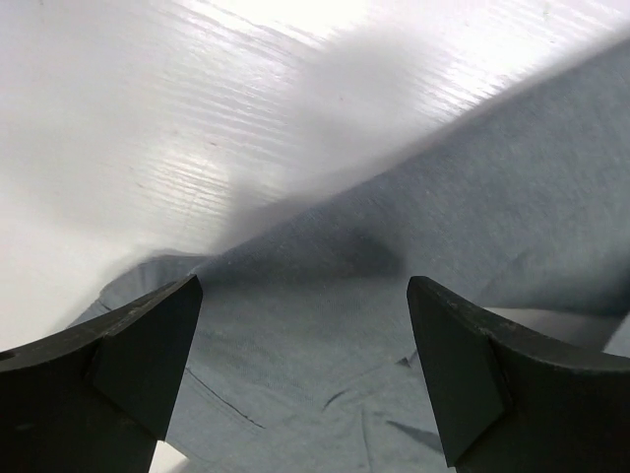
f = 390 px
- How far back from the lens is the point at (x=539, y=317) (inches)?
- 7.1 in
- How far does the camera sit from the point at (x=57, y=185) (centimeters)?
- 16.3 cm
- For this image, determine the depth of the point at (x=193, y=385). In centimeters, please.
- 20.6 cm
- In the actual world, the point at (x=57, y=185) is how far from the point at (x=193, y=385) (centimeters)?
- 11.8 cm
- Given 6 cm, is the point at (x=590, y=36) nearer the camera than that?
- no
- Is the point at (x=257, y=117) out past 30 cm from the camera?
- no
